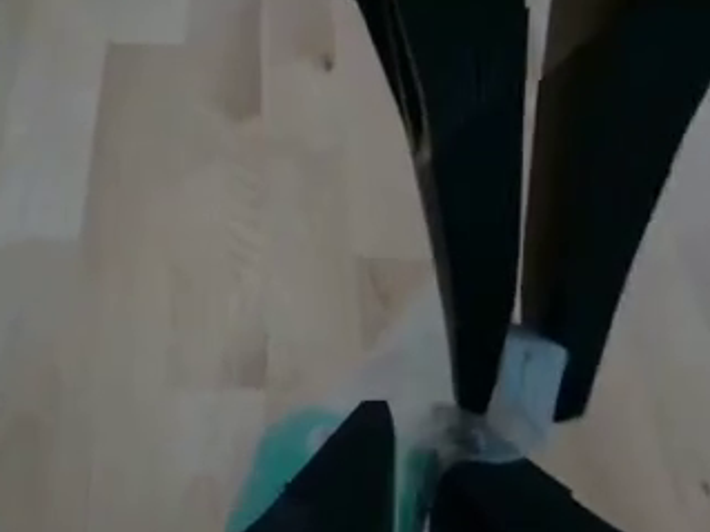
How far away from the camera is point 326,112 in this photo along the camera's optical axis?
399 millimetres

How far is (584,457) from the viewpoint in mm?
308

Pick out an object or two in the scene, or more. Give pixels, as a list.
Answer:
- teal roll [281,468]

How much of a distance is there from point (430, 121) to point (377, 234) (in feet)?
0.877

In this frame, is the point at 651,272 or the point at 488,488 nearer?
the point at 488,488

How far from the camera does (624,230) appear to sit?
9.2cm

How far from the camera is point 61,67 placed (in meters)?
0.390

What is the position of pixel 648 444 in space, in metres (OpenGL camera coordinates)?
(0.129, -0.078, -0.316)

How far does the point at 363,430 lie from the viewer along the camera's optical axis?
0.091 m

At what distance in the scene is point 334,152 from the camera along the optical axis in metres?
0.385

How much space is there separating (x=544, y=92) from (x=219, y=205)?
0.276 meters

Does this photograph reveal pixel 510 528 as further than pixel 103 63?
No

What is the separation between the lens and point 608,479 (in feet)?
0.998

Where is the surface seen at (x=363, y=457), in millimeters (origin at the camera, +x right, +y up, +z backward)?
(1, -22, -82)

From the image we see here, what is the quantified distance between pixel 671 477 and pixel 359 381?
5.52 inches

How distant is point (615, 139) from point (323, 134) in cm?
31.0

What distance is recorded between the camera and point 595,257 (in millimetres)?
93

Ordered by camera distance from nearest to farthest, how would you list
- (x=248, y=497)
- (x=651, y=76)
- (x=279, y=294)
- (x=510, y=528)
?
1. (x=510, y=528)
2. (x=651, y=76)
3. (x=248, y=497)
4. (x=279, y=294)
